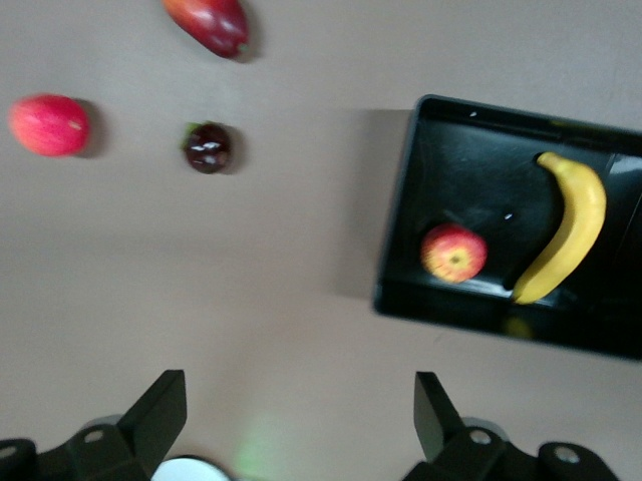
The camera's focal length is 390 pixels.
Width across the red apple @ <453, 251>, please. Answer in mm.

About 75 millimeters across.

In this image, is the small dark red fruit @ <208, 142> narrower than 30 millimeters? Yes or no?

No

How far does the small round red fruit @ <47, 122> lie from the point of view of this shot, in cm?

That's 45 centimeters.

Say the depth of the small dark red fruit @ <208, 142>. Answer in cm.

45 centimeters, roughly.

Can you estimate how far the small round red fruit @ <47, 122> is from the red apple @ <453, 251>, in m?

Straight line: 0.50 meters.

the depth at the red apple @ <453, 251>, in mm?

448 millimeters from the camera.

